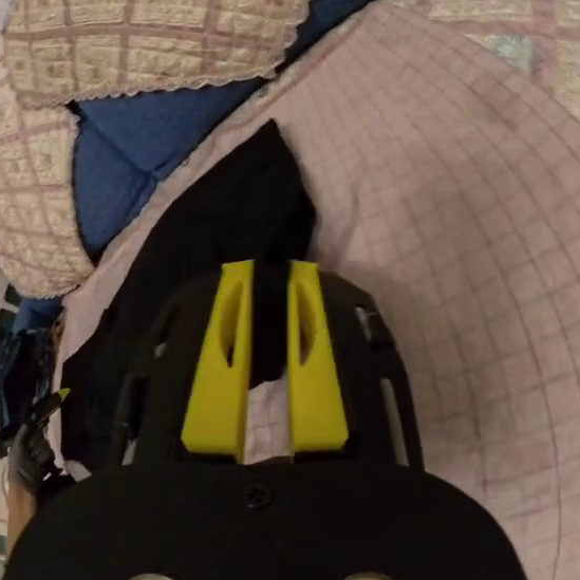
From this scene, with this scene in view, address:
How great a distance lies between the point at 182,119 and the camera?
57.2cm

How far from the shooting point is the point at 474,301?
0.183 m

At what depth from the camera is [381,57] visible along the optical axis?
0.309 meters

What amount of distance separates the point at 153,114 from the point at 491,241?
68.2 centimetres

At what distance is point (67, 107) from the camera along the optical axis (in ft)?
2.033

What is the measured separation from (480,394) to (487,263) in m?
0.089

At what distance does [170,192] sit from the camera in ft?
2.306

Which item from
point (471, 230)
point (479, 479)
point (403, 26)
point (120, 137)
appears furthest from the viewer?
point (120, 137)

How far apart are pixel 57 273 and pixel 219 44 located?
1128 millimetres

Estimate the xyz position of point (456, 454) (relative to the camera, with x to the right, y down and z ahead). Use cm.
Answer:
(10.9, 10.9, 16.1)

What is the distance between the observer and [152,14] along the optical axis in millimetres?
375

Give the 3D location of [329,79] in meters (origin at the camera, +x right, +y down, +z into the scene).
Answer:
(0.061, -0.313, 0.375)

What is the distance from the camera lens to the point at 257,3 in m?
0.356

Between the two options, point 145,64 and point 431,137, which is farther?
point 145,64

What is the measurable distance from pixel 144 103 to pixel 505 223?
691 millimetres

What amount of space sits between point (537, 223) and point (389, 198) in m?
0.130

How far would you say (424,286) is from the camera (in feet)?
0.697

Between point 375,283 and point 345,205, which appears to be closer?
point 375,283

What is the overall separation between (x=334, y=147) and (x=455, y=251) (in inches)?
7.84

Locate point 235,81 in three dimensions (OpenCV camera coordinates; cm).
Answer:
(-11.0, -41.5, 49.9)

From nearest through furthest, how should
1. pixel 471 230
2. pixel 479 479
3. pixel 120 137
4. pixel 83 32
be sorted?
pixel 479 479
pixel 471 230
pixel 83 32
pixel 120 137

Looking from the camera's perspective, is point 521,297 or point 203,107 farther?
point 203,107

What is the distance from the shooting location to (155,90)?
0.493m
